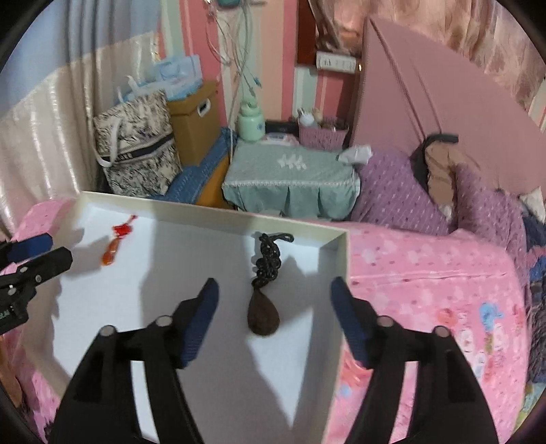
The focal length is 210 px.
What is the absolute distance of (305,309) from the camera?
158 millimetres

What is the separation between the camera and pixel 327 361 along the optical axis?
13.0cm

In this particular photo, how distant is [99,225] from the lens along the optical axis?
7.87 inches

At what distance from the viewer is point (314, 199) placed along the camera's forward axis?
2.263 ft

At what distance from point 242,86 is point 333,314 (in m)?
0.850

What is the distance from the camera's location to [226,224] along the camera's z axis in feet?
0.612

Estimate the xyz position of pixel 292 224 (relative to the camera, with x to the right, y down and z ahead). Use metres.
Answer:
(0.015, 0.001, 0.169)

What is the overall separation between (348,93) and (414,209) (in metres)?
0.524

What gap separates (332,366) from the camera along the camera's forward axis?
121 mm

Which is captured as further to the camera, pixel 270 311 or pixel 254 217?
pixel 254 217

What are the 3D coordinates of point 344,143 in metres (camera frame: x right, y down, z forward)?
(0.284, -0.322, 0.762)

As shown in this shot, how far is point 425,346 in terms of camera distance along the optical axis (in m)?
0.058

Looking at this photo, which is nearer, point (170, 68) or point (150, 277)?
point (150, 277)

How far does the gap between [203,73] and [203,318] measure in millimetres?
905

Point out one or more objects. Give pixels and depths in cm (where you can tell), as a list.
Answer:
- thick black braided cord [268, 259]
- dark pendant [263, 313]: 14.9 cm
- pink patterned bedspread [426, 273]: 16.6 cm

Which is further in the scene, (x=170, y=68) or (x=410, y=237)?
(x=170, y=68)

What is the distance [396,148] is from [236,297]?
814mm

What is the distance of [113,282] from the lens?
0.534ft
